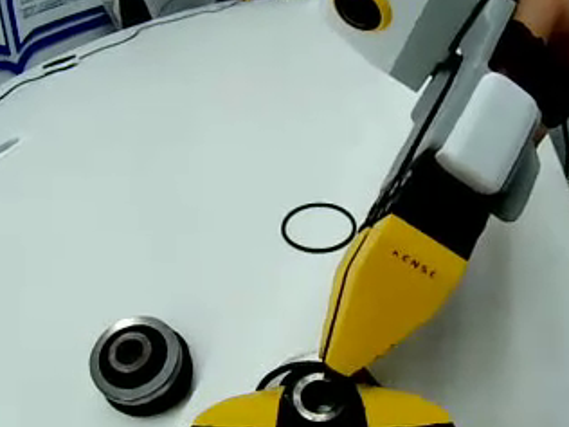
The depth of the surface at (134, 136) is 35.5 cm.
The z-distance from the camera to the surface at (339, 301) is 10.9 cm.
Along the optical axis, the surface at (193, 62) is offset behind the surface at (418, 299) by 47.5 cm.
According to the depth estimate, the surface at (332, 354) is 10.2 cm from the camera.
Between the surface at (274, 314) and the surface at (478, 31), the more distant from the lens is the surface at (274, 314).
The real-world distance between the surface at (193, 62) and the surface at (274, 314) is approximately 51.0 cm.
